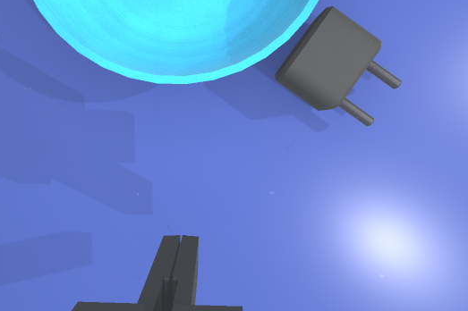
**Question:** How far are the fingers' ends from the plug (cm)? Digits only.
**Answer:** 8.9

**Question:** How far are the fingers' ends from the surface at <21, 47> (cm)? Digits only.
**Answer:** 11.4

